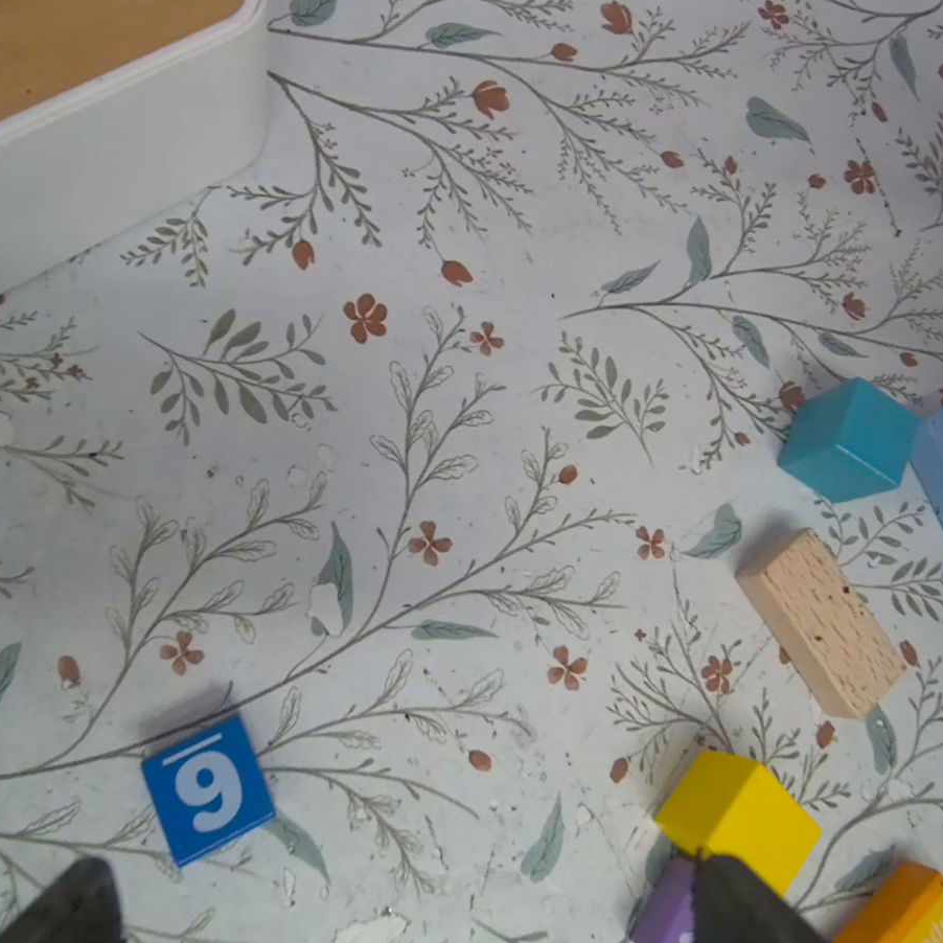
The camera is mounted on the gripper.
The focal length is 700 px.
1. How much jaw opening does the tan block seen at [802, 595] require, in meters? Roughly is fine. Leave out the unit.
0.03
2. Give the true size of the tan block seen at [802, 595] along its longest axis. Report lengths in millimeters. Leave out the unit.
63
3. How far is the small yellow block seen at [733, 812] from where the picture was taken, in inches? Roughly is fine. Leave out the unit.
8
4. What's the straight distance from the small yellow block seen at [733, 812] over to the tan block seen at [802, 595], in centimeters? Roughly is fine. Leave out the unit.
8
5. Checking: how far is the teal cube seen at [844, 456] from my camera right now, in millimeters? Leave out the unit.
252
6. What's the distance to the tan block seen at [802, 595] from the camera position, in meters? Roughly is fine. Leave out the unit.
0.25
